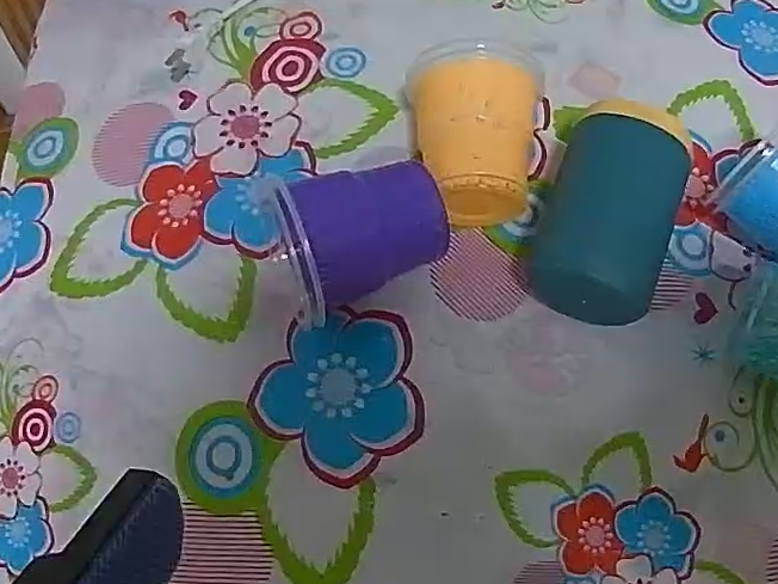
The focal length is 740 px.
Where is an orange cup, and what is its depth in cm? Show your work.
Position in the image: (477, 136)
Edge pixels: (473, 53), (473, 228)
Size in pixels = 228 - 53 = 175 px
Real size ≈ 9.3 cm
Distance = focal length · real size / size in pixels = 740 · 9.3 / 175 = 39.3 cm
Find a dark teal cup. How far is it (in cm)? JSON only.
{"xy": [611, 211], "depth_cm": 34.8}
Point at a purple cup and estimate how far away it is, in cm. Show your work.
Position in the image: (366, 229)
Edge pixels: (348, 171), (382, 287)
Size in pixels = √((382 - 348)² + (287 - 171)²) = 121 px
Real size ≈ 5.7 cm
Distance = focal length · real size / size in pixels = 740 · 5.7 / 121 = 34.9 cm
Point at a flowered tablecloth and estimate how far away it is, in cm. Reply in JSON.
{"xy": [426, 570], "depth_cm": 31.5}
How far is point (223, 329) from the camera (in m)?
0.37
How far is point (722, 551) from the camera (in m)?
0.32
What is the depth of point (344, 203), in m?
0.33
